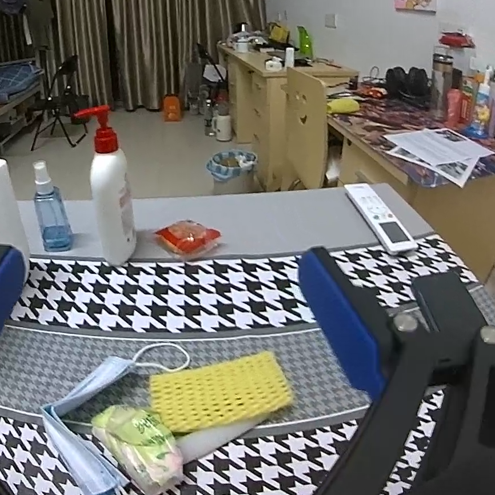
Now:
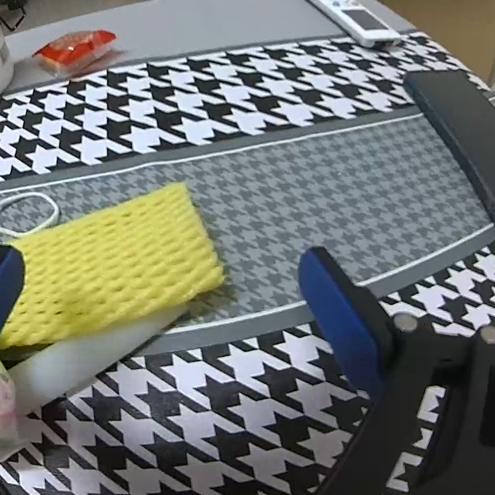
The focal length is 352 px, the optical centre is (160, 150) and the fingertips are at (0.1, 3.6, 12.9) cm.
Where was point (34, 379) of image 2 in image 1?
[187, 447]
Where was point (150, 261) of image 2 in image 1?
[257, 392]
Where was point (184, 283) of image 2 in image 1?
[274, 403]
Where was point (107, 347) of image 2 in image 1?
[226, 433]
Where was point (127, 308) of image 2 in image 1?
[245, 413]
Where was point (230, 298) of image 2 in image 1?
[290, 412]
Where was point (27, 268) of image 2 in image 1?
[181, 391]
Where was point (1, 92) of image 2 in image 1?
[128, 258]
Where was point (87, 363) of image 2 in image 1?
[215, 440]
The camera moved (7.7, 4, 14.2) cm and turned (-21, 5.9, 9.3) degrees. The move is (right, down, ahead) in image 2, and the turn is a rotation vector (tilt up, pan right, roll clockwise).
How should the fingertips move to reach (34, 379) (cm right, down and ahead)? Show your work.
Same point in image 1: (187, 447)
Lens distortion: too large to triangulate
Depth by eye ≈ 11.9 cm
Right of the camera ≈ -5.3 cm
Down from the camera ≈ 9.7 cm
From the fingertips = (right, down, depth) − fingertips = (-5.3, 9.7, 11.9) − (0.1, 3.6, 12.9) = (-5.4, 6.1, -1.0) cm
Between the fingers? no
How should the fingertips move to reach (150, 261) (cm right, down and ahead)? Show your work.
Same point in image 1: (257, 392)
Lens distortion: too large to triangulate
Depth by eye ≈ 13.5 cm
Right of the camera = (x − centre x) × depth ÷ focal length = (150 − 160) × 13.5 ÷ 352 = -0.4 cm
Down from the camera = (y − centre y) × depth ÷ focal length = (261 − 150) × 13.5 ÷ 352 = 4.3 cm
From the fingertips = (right, down, depth) − fingertips = (-0.4, 4.3, 13.5) − (0.1, 3.6, 12.9) = (-0.5, 0.7, 0.6) cm
Between the fingers? yes
